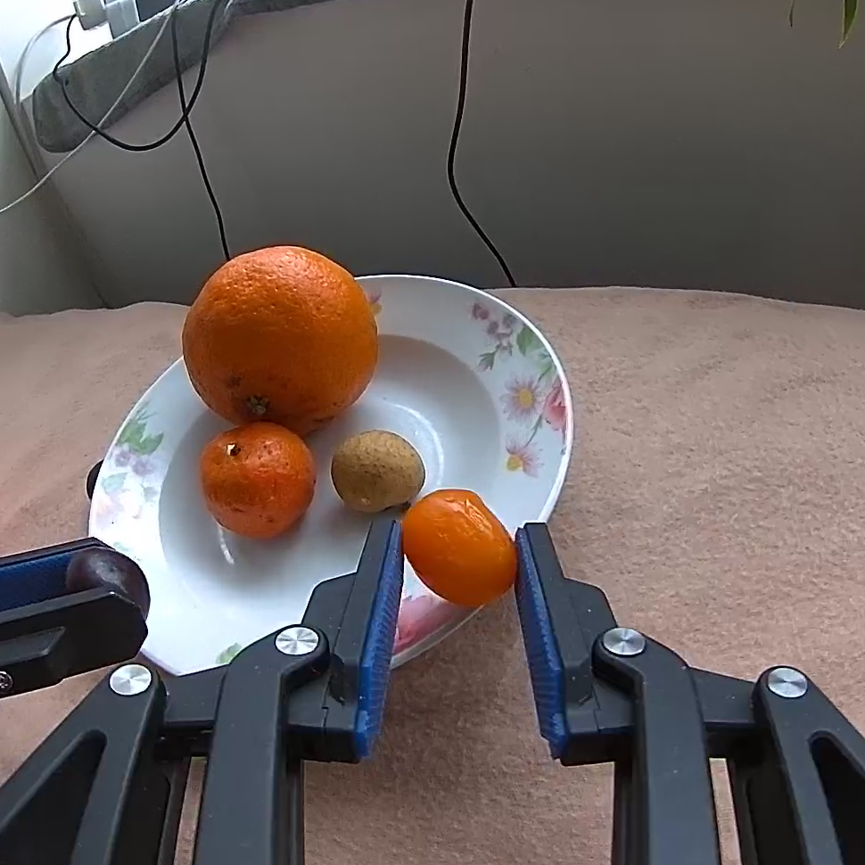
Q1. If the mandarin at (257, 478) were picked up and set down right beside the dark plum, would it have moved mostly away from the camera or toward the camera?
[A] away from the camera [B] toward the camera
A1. B

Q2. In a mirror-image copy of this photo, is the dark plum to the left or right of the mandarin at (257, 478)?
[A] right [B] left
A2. A

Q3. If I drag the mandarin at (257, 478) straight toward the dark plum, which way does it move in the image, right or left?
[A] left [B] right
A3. A

